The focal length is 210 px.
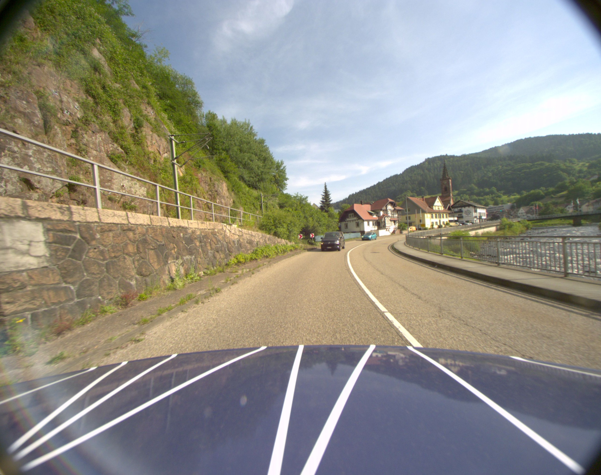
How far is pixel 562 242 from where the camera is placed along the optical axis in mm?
6086

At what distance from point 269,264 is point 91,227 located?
7.95 metres

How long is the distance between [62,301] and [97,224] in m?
1.70

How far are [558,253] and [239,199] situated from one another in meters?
36.8

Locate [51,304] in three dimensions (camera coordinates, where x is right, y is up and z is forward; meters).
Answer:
(-4.00, -1.03, 3.38)

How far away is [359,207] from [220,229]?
55294mm

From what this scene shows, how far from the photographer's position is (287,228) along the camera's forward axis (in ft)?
65.1

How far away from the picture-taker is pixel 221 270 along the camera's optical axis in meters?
9.27

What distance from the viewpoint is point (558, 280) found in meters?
6.36

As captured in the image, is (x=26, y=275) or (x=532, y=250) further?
(x=532, y=250)

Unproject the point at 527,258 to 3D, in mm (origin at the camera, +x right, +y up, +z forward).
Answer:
(7810, -629, 7306)

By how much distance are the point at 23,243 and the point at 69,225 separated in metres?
0.82

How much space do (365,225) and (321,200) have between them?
13769 mm

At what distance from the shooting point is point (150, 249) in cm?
581

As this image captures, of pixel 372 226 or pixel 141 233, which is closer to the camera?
pixel 141 233

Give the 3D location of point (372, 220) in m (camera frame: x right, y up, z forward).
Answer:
(19.99, 5.44, 59.63)

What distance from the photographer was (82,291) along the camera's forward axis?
388 centimetres

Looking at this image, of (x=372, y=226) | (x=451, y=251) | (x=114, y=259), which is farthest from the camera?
(x=372, y=226)

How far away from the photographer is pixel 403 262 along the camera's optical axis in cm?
1313

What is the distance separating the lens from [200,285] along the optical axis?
23.4 feet

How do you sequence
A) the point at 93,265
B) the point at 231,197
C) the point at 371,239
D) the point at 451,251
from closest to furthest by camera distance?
the point at 93,265
the point at 451,251
the point at 231,197
the point at 371,239

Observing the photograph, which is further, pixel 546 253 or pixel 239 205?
pixel 239 205

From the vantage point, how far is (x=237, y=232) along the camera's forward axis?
12089 millimetres
